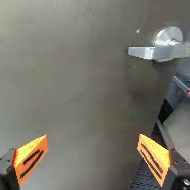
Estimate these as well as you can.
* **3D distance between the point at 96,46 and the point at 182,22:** 8.8 in
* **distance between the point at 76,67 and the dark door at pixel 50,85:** 2.8 in
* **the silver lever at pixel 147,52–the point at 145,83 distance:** 4.5 in
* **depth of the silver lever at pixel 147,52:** 10.7 in
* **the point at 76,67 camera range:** 10.9 in
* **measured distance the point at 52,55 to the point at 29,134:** 8.3 in
